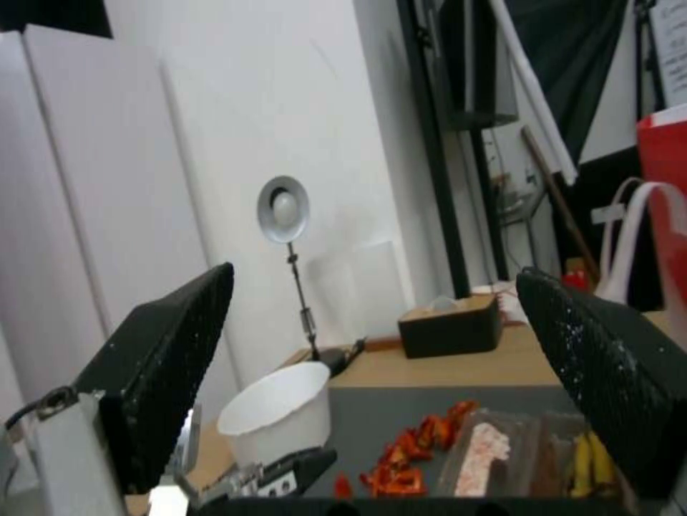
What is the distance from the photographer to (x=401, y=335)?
35.49 inches

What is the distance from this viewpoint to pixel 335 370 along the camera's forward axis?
98.7cm

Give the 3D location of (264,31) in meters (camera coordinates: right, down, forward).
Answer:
(-0.264, -0.557, 1.131)

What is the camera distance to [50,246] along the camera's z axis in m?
1.129

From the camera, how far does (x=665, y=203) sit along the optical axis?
0.294 m

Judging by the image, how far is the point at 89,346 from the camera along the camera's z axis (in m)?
1.173

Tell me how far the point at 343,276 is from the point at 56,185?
3.210 ft

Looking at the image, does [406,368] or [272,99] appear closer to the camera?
[406,368]

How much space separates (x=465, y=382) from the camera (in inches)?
27.97

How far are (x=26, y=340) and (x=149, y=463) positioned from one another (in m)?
1.405

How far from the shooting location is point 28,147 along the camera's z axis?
110.9 cm

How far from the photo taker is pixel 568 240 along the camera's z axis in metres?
2.608

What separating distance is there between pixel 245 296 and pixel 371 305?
0.617 m

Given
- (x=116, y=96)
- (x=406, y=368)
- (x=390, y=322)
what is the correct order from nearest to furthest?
(x=406, y=368) → (x=390, y=322) → (x=116, y=96)

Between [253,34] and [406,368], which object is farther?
[253,34]

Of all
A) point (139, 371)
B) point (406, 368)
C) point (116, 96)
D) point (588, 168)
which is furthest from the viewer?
point (588, 168)

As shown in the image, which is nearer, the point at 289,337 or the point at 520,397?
the point at 520,397

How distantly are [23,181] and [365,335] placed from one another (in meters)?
1.149

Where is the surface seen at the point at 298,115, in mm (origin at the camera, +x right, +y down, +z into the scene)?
(-152, -347, 1116)

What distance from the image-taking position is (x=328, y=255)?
1149 millimetres

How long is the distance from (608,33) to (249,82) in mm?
1212

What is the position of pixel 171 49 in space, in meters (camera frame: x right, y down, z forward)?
(-0.720, -0.652, 1.428)

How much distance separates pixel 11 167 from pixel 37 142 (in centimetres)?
9.1
